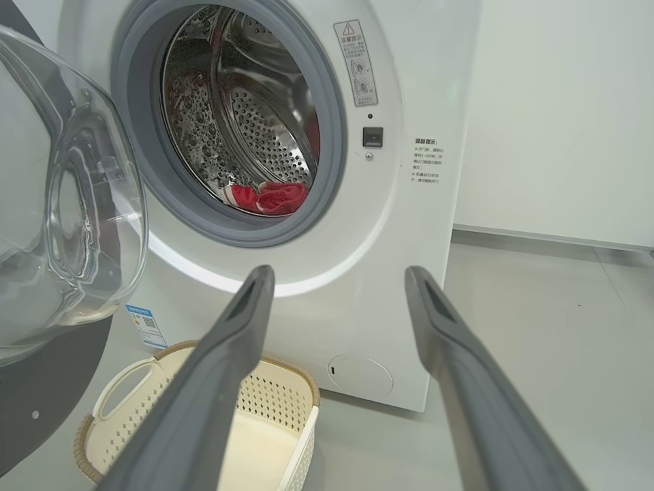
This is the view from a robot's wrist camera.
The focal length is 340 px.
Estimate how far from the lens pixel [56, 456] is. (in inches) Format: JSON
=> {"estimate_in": 20.1}
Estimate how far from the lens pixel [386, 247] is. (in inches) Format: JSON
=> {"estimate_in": 15.4}
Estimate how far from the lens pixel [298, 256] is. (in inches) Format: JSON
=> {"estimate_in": 18.2}
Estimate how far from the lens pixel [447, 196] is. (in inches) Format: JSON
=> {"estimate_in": 13.4}
